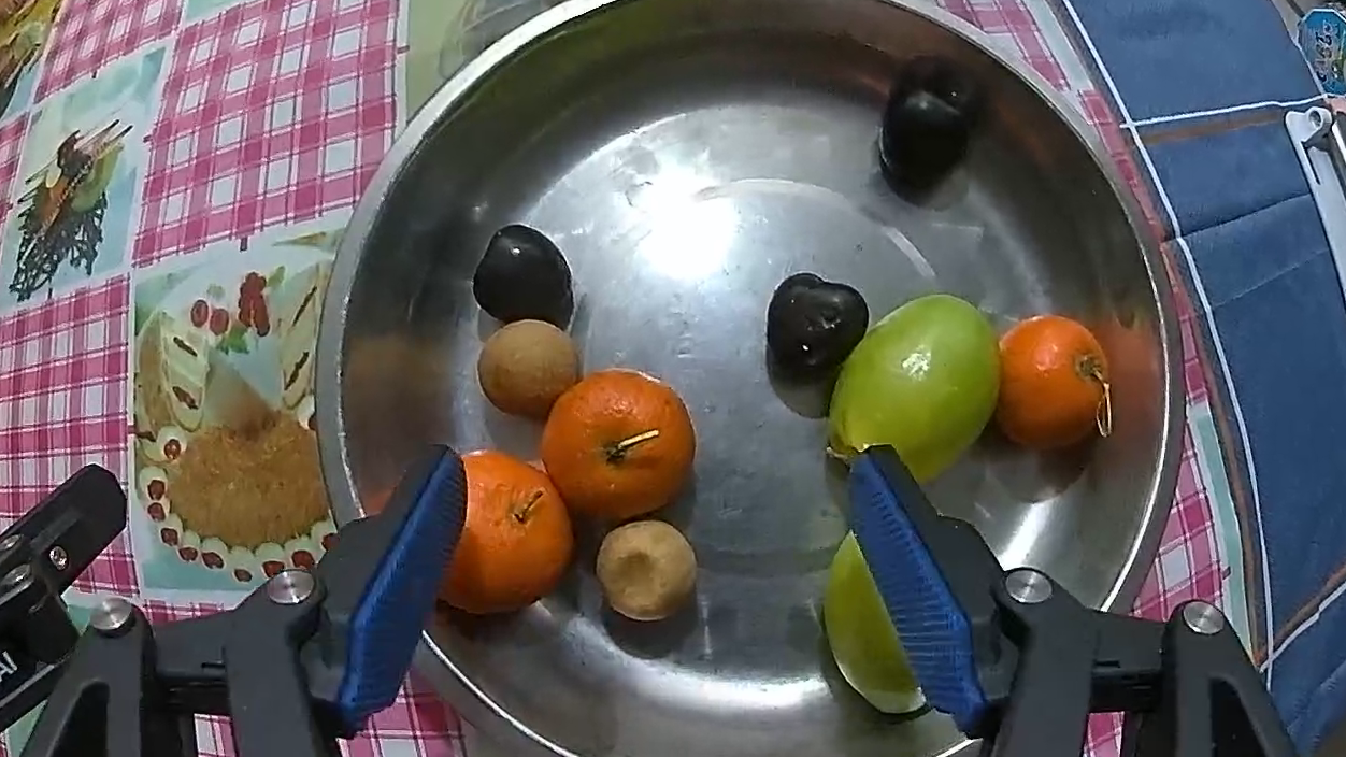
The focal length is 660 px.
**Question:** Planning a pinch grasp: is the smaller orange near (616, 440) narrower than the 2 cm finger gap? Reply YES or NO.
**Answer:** NO.

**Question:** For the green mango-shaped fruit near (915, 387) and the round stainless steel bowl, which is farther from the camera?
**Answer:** round stainless steel bowl

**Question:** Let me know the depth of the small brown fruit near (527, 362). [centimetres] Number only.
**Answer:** 16.2

